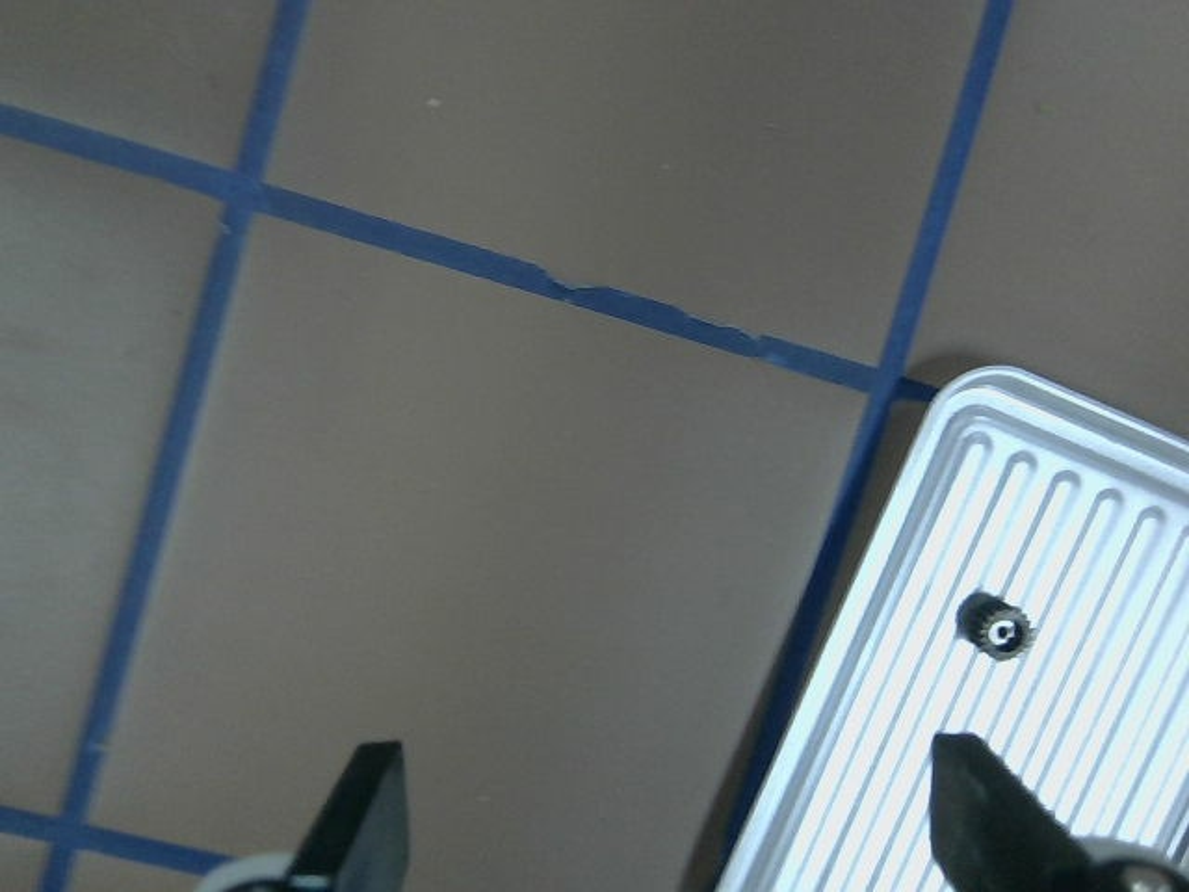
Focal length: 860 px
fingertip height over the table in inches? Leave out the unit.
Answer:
6.4
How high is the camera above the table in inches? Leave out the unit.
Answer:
12.3
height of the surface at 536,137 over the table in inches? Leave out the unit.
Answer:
0.0
